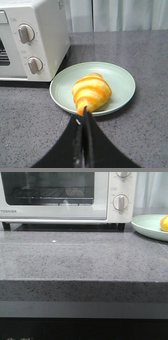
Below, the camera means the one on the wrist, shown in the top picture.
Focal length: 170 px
Is the bread located at (91, 92)'s width bigger than 3 cm? (Y/N)
Y

I'd like the distance from the camera to the bread located at (91, 92). (in cm)
32.7 cm

please estimate depth for the oven located at (13, 39)
(in cm)
37.1 cm

